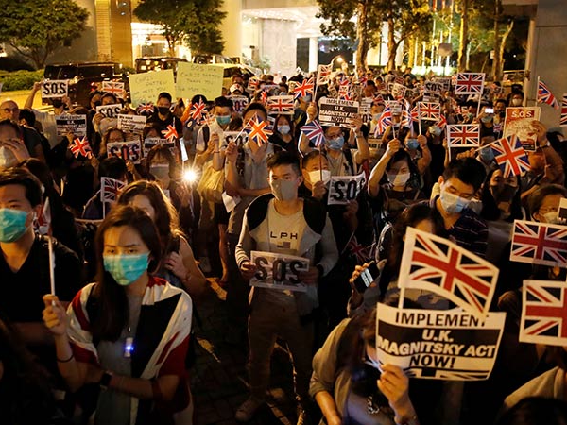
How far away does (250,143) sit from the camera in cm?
642

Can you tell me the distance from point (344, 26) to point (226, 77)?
882cm

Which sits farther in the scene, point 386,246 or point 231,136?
point 231,136

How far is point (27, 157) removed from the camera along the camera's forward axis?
16.8ft

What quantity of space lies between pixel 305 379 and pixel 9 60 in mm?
43067

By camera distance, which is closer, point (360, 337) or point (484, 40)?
point (360, 337)

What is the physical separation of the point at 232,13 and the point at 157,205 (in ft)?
158

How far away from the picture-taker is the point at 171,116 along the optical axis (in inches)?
404

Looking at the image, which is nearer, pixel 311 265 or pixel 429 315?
pixel 429 315

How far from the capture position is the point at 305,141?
307 inches

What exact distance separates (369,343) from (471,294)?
1.73ft

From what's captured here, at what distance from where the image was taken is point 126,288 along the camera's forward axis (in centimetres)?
296

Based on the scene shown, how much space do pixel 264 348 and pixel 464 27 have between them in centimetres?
3267

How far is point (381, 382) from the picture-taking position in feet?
7.90

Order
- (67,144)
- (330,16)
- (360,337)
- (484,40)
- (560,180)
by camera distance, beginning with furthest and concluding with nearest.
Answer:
(484,40)
(330,16)
(67,144)
(560,180)
(360,337)

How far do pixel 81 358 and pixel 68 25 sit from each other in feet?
138

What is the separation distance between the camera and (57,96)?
11.7 meters

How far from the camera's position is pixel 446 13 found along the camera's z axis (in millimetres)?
46343

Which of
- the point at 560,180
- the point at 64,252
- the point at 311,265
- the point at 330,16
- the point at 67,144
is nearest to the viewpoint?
the point at 64,252

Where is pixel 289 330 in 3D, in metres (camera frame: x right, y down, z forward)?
(0.04, 0.87, 4.37)

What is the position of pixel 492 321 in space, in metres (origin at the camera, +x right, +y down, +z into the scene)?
(0.81, 0.42, 2.32)

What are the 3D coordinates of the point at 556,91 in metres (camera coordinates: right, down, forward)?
(6.16, -2.75, 13.62)

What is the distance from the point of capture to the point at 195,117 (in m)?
10.4
